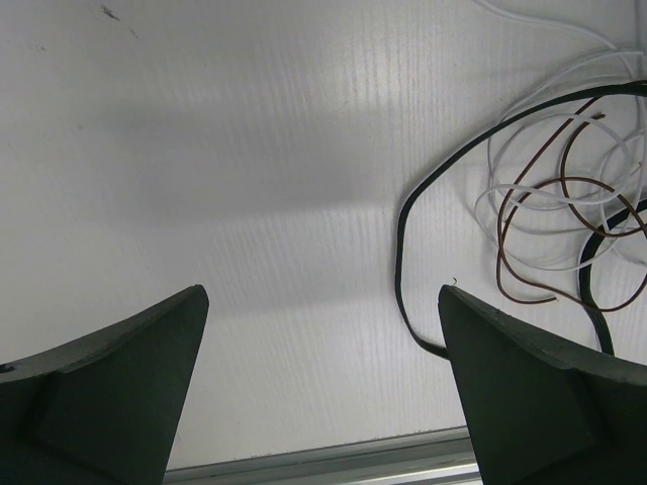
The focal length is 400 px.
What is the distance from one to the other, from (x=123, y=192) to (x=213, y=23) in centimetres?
8.9

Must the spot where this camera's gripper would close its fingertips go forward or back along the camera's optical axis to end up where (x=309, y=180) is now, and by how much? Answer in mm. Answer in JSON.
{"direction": "forward", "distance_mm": 44}

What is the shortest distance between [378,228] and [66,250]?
16.1 centimetres

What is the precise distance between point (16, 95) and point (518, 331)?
215 millimetres

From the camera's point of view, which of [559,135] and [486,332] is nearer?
[486,332]

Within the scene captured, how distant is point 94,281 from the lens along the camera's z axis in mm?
214

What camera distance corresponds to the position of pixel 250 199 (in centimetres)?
19.6

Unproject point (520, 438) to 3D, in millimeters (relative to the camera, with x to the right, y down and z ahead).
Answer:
(48, 41, 86)

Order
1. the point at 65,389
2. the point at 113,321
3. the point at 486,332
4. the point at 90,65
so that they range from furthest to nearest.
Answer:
the point at 113,321, the point at 90,65, the point at 486,332, the point at 65,389

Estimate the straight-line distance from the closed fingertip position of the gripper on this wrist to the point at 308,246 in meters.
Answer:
0.063

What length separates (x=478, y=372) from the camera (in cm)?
11.0

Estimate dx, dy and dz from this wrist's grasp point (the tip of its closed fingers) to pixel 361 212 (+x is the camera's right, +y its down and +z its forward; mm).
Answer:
(28, -39, 51)

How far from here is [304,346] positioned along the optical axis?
0.776 ft

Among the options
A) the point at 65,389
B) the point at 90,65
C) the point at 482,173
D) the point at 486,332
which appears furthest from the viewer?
the point at 482,173

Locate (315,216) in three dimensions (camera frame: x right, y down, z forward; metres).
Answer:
(0.003, -0.019, 0.201)

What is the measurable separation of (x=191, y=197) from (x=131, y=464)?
0.420ft

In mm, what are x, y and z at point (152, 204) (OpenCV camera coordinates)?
(-78, -25, 197)

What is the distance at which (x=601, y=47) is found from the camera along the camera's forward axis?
0.549 feet

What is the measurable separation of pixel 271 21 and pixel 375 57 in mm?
46

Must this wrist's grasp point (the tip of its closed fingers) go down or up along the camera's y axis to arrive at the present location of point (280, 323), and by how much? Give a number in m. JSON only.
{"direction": "down", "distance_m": 0.023}

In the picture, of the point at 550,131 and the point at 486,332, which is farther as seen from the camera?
the point at 550,131

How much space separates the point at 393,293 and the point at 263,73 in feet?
0.432

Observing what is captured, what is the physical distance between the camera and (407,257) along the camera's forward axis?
0.212 m

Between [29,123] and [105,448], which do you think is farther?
[29,123]

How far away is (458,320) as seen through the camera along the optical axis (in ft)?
0.415

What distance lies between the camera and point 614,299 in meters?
0.224

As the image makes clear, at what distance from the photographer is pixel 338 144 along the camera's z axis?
18.6 cm
